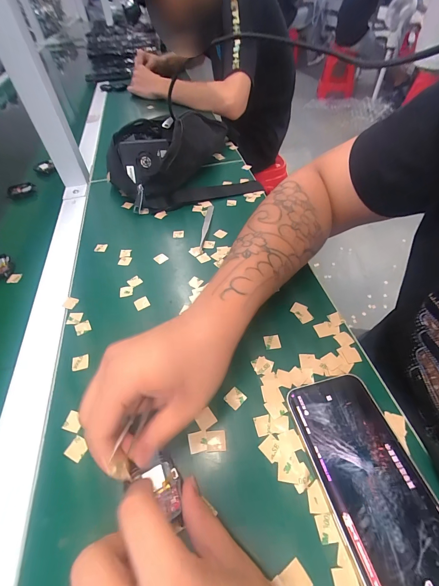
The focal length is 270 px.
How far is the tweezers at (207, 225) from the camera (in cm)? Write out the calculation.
Edge pixels: (211, 205), (200, 253)
True size across the view ≈ 7.4 cm
Apparent size = √((211 - 200)² + (253 - 205)²) = 49 px
Distance = focal length × true size / apparent size = 270 × 7.4 / 49 = 40.8 cm
